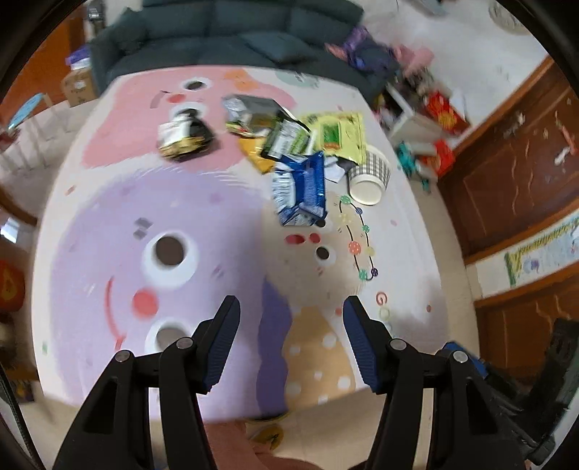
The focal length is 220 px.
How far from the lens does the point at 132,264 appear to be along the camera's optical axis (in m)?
0.208

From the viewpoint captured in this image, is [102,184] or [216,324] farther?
[102,184]

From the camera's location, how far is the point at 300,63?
3.342 ft

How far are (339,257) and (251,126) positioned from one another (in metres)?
0.222

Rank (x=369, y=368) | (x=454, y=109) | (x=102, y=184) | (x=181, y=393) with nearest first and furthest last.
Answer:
1. (x=181, y=393)
2. (x=369, y=368)
3. (x=102, y=184)
4. (x=454, y=109)

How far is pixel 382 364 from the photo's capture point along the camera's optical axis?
69 millimetres

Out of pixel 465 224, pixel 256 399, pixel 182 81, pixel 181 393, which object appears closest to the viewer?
pixel 181 393

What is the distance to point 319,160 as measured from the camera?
0.893ft

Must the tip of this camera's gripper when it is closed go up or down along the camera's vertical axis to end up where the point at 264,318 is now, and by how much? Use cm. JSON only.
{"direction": "down", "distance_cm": 4.5}

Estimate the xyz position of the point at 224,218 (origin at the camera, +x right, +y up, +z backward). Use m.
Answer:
(-0.078, 0.032, -0.261)

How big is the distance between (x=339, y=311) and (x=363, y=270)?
0.067 meters

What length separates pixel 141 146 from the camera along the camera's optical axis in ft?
0.861

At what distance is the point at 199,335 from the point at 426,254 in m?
0.381

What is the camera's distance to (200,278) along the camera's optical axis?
22.8cm

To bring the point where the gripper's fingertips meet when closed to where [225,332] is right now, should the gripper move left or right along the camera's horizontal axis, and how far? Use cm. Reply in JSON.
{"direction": "left", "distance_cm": 2.8}

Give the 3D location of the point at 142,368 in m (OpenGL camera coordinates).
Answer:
(-0.055, -0.047, -0.061)

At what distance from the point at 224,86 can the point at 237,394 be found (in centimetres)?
51.8

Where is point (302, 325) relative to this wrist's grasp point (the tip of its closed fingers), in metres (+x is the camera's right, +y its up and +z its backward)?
(0.016, -0.057, -0.110)

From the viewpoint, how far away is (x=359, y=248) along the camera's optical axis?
0.300m

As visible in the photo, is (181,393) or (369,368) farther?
(369,368)

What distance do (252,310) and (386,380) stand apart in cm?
18.6

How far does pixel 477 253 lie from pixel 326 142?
176.7 cm

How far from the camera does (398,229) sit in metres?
0.338

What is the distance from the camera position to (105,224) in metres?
0.211

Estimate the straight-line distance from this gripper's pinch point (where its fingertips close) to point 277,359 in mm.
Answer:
126

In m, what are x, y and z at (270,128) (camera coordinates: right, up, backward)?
(-0.027, 0.169, -0.293)

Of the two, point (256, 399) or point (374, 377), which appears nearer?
point (374, 377)
